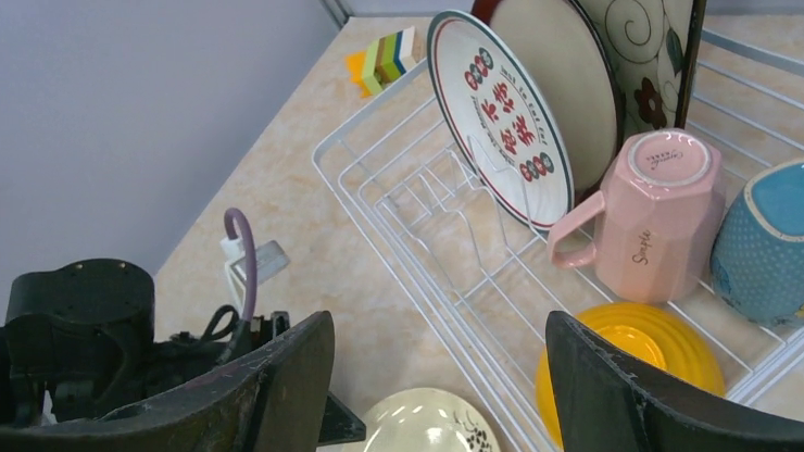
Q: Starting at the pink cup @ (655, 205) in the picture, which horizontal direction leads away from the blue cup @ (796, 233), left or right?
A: left
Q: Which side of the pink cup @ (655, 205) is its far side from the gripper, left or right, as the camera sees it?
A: right
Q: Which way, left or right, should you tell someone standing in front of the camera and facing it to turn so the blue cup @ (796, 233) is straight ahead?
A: left
